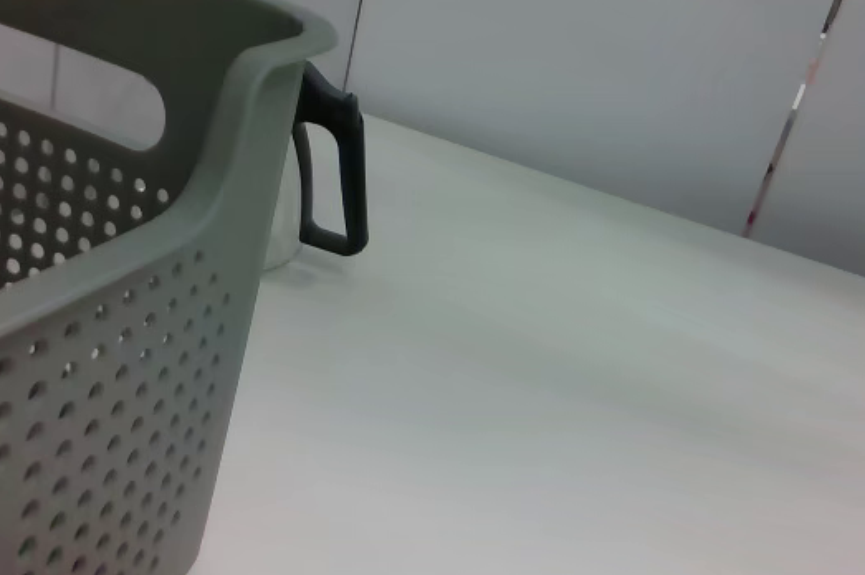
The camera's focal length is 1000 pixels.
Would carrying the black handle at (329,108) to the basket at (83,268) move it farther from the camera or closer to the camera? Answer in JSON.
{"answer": "closer"}
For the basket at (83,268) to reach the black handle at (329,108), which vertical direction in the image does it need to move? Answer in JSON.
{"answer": "up"}
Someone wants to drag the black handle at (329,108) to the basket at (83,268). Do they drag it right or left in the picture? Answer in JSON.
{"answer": "left"}
